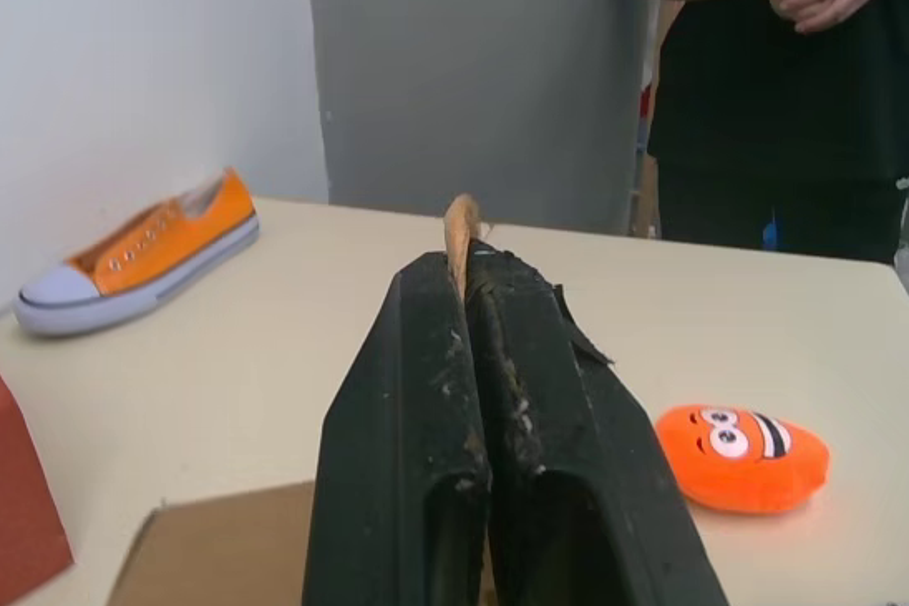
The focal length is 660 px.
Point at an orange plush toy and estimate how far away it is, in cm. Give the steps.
Pixel: (745, 462)
Edge pixels: (733, 509), (747, 411)
Apparent size = sqrt((747 - 733)^2 + (509 - 411)^2) = 99 px
Actual size ≈ 5.1 cm
Distance = focal length * actual size / apparent size = 660 * 5.1 / 99 = 34.0 cm
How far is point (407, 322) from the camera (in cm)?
7.0
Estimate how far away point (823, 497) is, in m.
0.35
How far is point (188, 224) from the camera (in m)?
0.64
